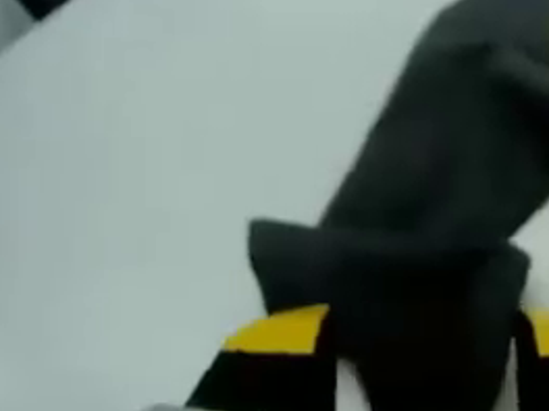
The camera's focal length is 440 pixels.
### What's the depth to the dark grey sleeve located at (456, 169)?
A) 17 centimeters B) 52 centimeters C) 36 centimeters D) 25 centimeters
A) 17 centimeters

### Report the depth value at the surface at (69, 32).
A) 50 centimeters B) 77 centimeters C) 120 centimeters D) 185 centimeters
B) 77 centimeters

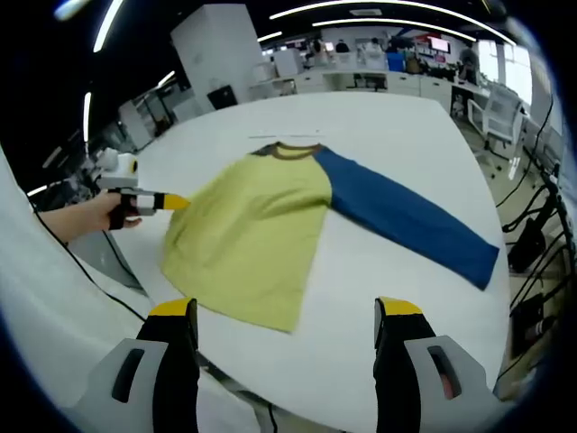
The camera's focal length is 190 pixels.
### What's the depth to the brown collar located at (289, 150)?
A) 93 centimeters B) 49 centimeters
B) 49 centimeters

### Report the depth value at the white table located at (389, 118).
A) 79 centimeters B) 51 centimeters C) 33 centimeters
B) 51 centimeters

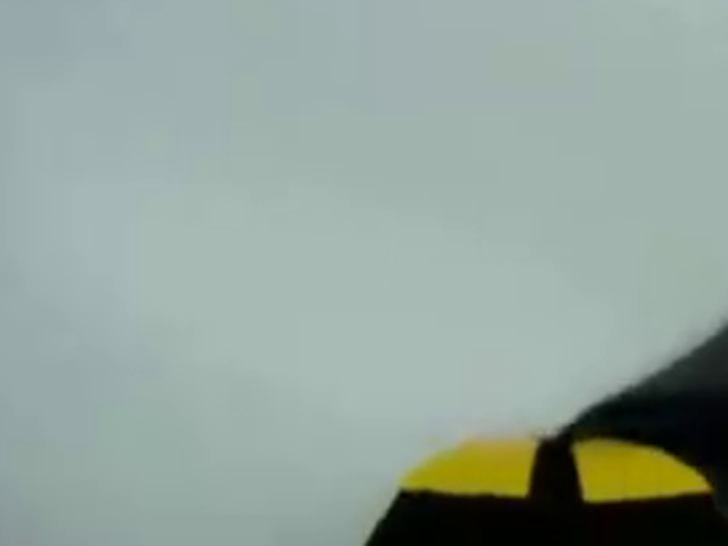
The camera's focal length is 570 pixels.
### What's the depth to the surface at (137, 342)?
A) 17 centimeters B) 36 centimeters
A) 17 centimeters

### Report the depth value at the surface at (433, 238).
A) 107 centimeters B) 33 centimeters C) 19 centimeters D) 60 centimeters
C) 19 centimeters

